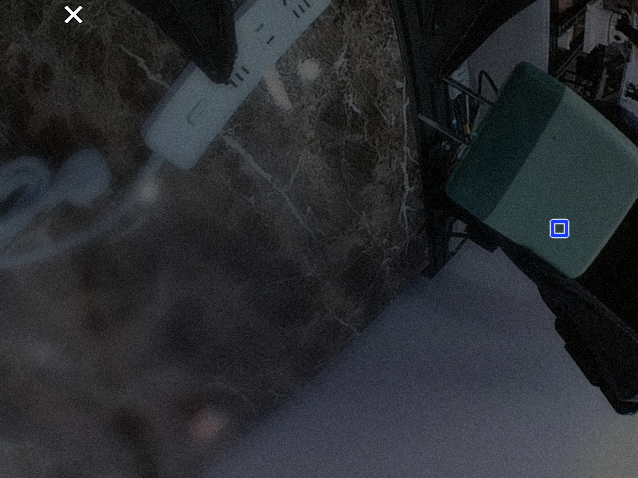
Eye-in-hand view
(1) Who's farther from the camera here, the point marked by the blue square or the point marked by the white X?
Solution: the point marked by the white X
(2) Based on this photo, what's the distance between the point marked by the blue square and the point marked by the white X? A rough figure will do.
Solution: 26 cm
